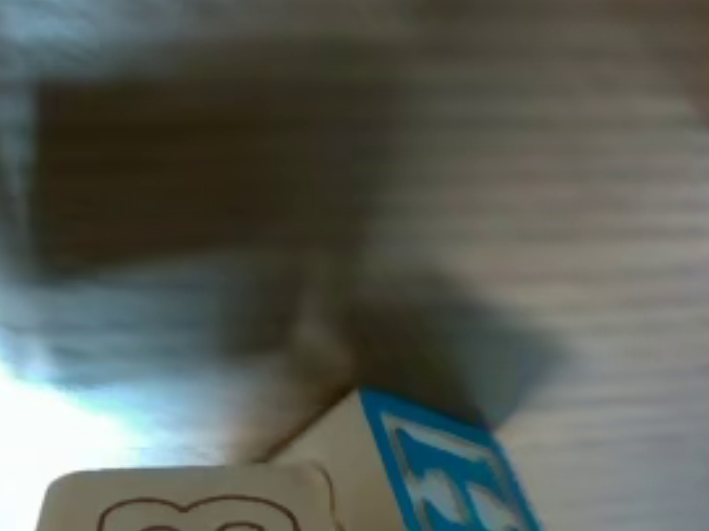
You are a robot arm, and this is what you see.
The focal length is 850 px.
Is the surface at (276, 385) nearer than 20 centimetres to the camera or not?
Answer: yep
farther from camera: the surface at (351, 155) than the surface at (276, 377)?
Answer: nope
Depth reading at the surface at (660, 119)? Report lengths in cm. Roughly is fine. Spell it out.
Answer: nine centimetres
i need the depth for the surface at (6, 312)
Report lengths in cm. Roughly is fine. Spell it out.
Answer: nine centimetres
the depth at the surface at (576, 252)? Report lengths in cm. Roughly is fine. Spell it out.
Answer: ten centimetres
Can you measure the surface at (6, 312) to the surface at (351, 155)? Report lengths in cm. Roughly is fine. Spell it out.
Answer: four centimetres
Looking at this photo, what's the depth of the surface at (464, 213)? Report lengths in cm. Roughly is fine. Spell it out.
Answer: nine centimetres
